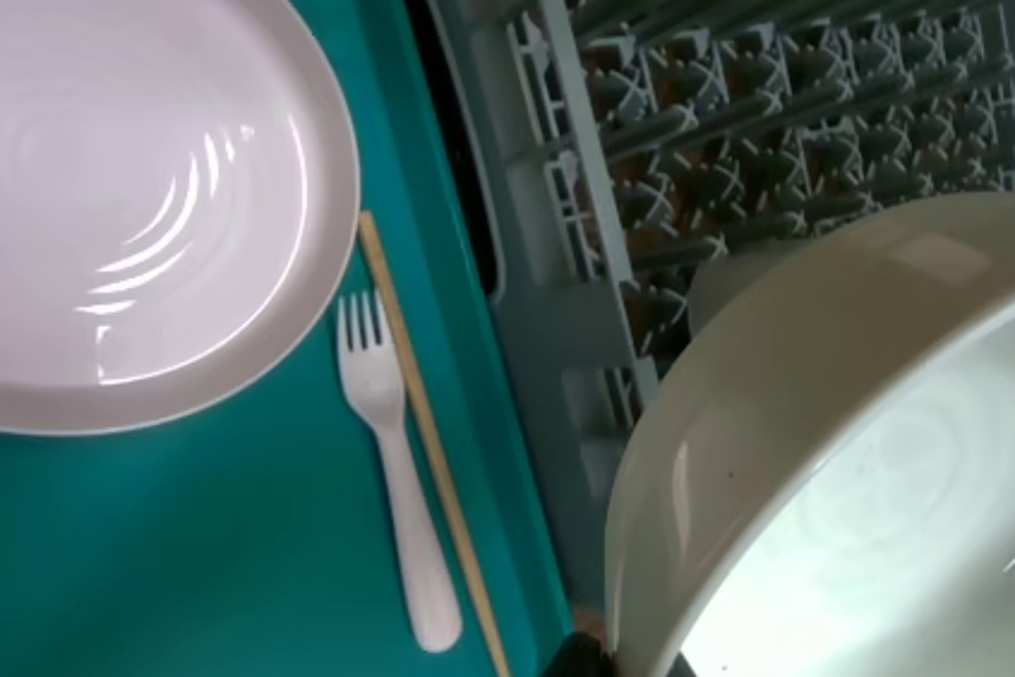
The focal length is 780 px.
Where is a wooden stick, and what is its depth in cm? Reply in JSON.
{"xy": [365, 219], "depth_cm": 32.1}
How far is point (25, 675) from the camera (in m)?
0.263
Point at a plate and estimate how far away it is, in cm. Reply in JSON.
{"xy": [104, 159], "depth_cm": 27.0}
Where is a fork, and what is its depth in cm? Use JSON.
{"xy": [365, 344], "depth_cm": 32.3}
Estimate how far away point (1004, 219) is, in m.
0.084
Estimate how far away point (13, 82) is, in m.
0.254
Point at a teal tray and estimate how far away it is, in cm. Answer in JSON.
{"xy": [135, 656], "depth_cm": 28.2}
